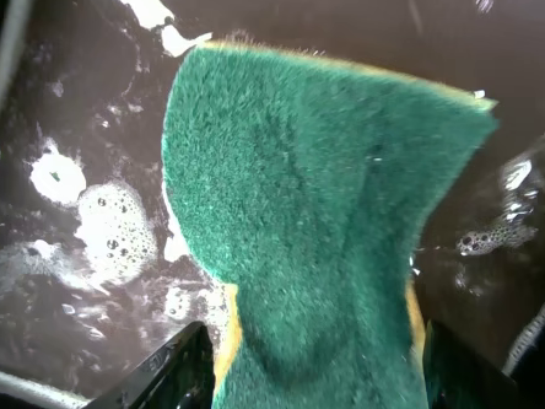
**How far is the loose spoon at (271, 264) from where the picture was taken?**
I can't find the loose spoon in this picture.

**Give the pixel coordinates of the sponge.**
(318, 189)

